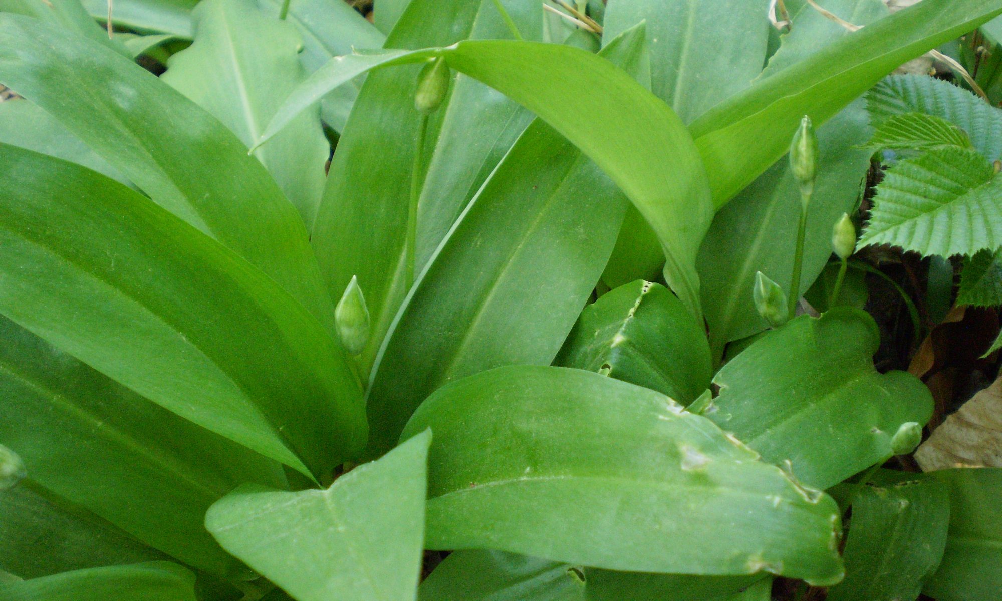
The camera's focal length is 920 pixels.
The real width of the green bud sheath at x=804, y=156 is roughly 0.8 cm.
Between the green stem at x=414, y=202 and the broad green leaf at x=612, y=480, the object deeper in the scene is the green stem.
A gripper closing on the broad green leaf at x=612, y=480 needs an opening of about 4.5 cm.
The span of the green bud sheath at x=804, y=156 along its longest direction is 2.3 cm.
